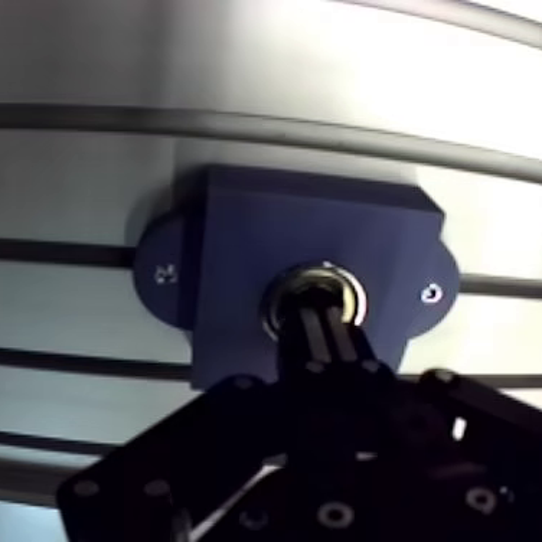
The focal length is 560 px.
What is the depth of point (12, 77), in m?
0.161
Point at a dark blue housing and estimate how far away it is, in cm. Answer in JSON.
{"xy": [332, 231], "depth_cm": 16.5}
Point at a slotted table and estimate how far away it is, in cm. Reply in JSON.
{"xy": [43, 67], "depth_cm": 16.0}
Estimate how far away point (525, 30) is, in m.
0.161
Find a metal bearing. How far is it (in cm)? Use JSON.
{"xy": [314, 271], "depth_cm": 17.0}
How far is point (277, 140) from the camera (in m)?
0.180
